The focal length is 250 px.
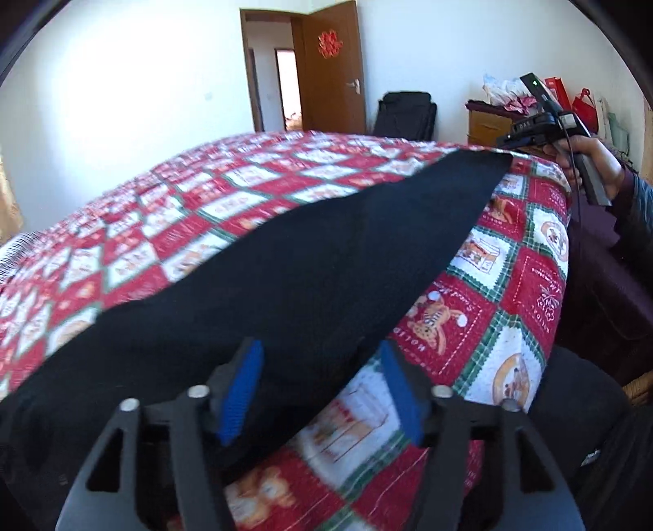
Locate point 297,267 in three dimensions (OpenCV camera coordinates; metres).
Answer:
(-0.017, -0.009, 0.196)

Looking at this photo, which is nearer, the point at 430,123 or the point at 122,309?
the point at 122,309

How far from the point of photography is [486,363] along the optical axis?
0.131 meters

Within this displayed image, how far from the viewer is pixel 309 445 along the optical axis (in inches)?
4.38

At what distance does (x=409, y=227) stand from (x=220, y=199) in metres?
0.300

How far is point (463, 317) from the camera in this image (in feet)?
0.527

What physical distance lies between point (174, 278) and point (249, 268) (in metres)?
0.092

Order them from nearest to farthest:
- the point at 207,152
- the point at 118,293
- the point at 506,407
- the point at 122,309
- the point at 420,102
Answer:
the point at 506,407
the point at 122,309
the point at 118,293
the point at 207,152
the point at 420,102

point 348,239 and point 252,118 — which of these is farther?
point 252,118

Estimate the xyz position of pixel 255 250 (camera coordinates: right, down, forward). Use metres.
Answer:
(-0.056, -0.025, 0.214)

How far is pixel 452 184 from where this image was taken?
0.289 m

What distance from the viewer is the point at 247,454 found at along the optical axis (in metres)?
0.102

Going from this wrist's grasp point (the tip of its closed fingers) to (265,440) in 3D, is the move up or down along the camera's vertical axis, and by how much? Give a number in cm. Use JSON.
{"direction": "down", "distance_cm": 4.9}

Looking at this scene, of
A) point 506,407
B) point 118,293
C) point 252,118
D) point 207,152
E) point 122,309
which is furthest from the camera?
point 252,118

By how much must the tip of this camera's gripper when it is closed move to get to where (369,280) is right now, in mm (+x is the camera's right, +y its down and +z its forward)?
(39, -34, 54)

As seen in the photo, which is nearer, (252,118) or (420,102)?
(420,102)

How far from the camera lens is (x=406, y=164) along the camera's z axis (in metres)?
0.428

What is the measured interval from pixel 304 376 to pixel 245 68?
283.2 centimetres

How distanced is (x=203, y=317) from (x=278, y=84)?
487.4 centimetres

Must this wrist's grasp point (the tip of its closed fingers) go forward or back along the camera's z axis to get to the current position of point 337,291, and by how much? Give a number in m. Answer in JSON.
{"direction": "forward", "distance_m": 0.047}

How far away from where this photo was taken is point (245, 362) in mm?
94

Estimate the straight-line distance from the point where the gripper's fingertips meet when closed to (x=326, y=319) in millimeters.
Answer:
32

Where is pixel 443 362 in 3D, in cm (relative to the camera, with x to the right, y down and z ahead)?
(8.0, 5.4, 14.0)

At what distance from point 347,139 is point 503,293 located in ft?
2.439

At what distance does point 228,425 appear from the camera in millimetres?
66

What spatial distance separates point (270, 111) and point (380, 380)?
4735 millimetres

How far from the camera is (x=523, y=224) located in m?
0.207
